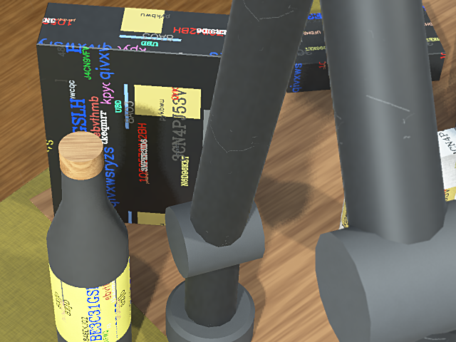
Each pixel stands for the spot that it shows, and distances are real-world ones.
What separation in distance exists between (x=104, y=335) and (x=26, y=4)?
5.559 ft

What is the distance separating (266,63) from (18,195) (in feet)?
1.54

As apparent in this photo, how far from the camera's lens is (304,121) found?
3.673ft

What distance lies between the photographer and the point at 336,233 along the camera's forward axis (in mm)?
471

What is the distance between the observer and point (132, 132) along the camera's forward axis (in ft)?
3.06

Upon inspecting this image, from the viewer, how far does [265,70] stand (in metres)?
0.63

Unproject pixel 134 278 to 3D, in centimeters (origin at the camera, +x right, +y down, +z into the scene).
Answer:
(-8.2, 9.4, 96.9)

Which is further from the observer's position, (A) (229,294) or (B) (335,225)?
(B) (335,225)

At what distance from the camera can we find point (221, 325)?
895 millimetres

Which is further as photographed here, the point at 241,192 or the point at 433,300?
the point at 241,192

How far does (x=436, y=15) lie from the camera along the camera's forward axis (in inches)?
49.28

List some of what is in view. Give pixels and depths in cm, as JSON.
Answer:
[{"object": "box", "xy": [131, 97], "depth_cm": 90.4}]

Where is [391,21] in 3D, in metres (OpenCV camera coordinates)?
(0.067, -0.061, 0.455)

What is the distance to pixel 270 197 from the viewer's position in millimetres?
1044

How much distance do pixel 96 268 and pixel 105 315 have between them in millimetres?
57

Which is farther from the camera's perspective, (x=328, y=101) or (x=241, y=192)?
(x=328, y=101)

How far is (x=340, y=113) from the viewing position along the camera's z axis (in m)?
0.47

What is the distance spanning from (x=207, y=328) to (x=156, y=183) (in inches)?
5.87
